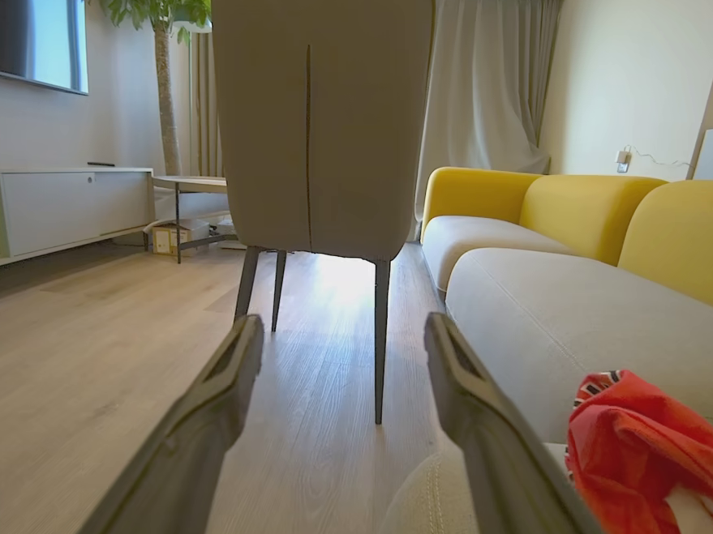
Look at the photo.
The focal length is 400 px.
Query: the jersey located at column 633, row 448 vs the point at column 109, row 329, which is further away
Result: Of the pair the jersey located at column 633, row 448 and the point at column 109, row 329, the one farther out is the point at column 109, row 329.
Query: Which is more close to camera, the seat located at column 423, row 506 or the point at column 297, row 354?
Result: Of the seat located at column 423, row 506 and the point at column 297, row 354, the one in front from the camera's view is the seat located at column 423, row 506.
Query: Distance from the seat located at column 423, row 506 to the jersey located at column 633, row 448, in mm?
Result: Between the jersey located at column 633, row 448 and the seat located at column 423, row 506, the distance is 197 mm.
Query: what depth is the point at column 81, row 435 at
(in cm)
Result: From where the picture was taken, the point at column 81, row 435 is about 81.6 cm away.
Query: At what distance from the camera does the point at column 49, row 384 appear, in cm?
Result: The point at column 49, row 384 has a depth from the camera of 98.4 cm.
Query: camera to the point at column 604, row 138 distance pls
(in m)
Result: Relative to the camera, the point at column 604, row 138 sits at a depth of 2.325 m.
